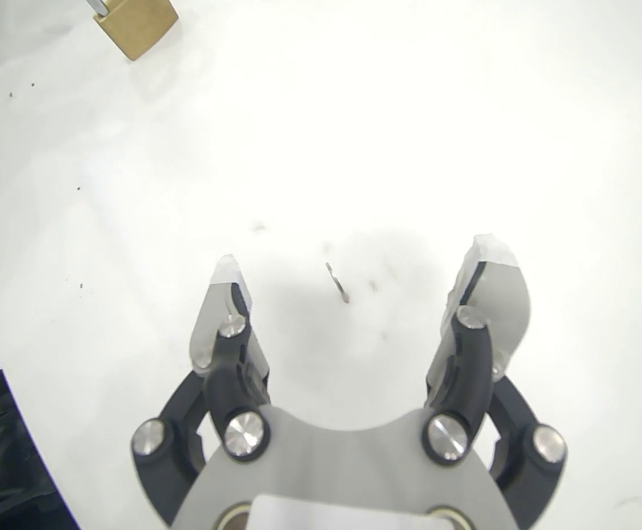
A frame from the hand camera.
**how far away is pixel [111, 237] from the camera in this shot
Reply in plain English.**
Roughly 15.7 centimeters.

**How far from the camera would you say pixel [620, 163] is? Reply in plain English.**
Maybe 15.2 centimeters.

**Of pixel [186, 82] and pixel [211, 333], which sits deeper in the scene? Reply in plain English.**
Pixel [186, 82].

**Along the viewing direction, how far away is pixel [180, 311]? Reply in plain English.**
Its depth is about 15.4 centimeters.

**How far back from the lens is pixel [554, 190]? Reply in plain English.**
About 15.1 centimeters from the camera.

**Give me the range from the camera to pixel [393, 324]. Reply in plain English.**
Pixel [393, 324] sits about 15.0 centimeters away.

